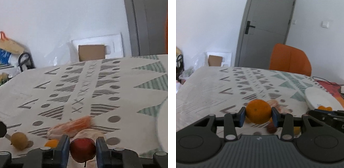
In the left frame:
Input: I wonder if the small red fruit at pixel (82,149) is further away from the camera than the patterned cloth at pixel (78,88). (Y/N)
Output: N
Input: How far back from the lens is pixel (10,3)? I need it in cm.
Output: 173.9 centimeters
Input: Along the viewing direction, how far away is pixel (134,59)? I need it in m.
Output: 0.485 meters
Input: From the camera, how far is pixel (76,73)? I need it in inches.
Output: 18.9 inches
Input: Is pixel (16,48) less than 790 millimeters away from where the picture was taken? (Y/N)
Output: N
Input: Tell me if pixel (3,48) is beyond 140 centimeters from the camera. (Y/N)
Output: Y
